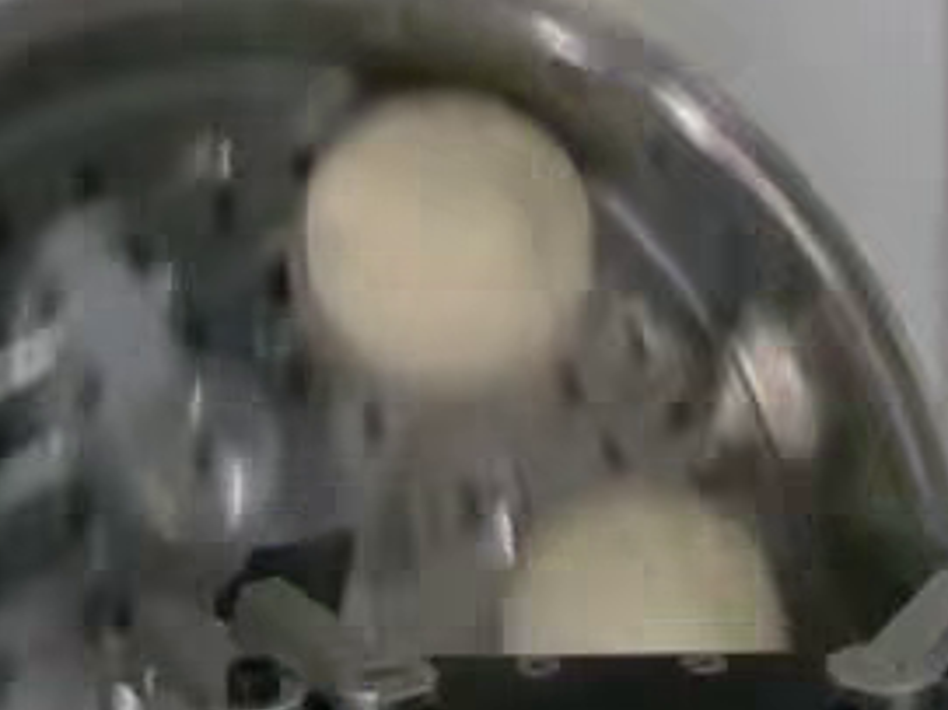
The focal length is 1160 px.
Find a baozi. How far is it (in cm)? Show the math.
Location: (638, 571)
Opposite edges: (522, 568), (771, 568)
Size in pixels = 771 - 522 = 249 px
Actual size ≈ 6.4 cm
Distance = focal length × actual size / size in pixels = 1160 × 6.4 / 249 = 29.8 cm
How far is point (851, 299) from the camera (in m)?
0.282
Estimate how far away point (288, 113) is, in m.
0.306
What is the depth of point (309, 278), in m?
0.297
